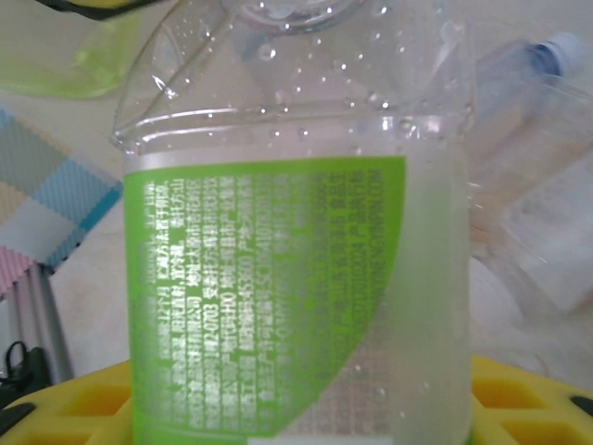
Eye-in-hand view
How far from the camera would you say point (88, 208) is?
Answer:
Approx. 63.3 cm
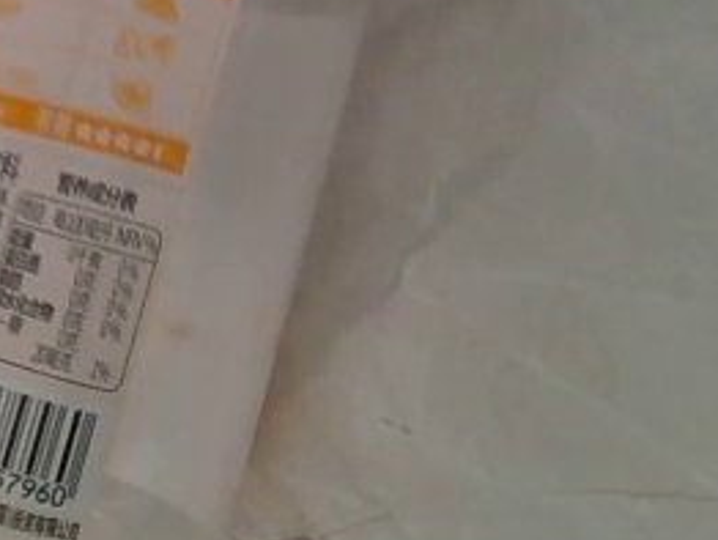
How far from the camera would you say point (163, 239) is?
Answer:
Approx. 12.9 cm
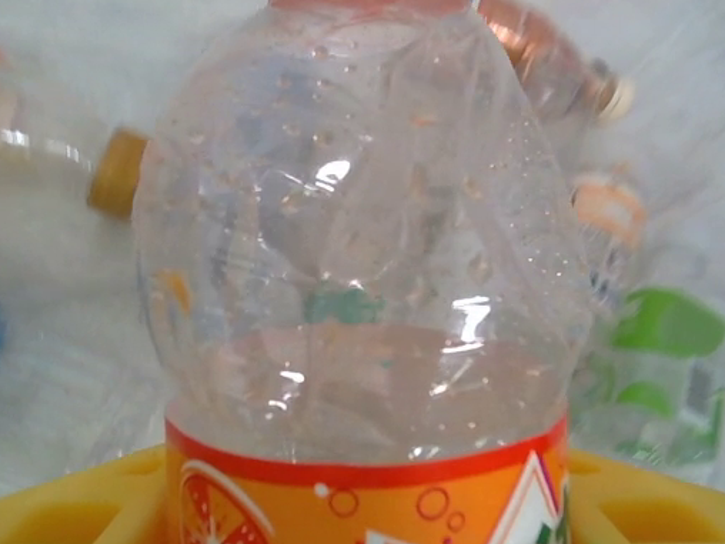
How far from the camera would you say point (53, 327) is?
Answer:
Approx. 24.5 cm
